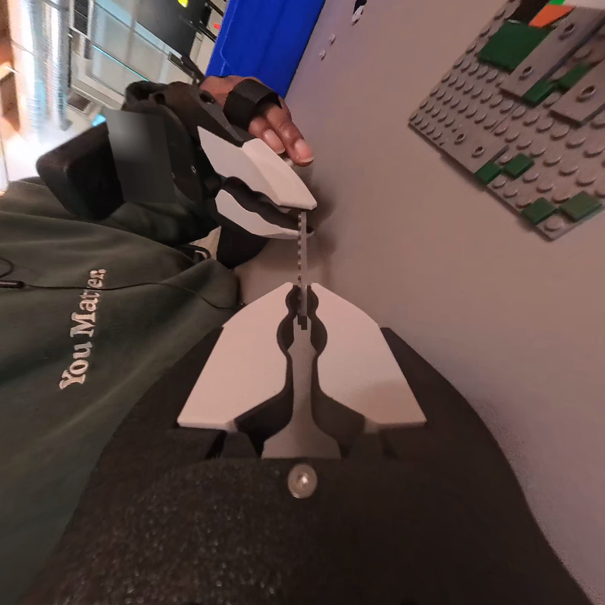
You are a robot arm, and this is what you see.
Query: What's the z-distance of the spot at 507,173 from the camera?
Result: 11.7 cm
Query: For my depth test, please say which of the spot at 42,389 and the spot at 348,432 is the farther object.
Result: The spot at 42,389
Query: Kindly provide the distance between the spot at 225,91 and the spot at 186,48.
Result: 597.2 cm
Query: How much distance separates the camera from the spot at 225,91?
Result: 18.9 cm
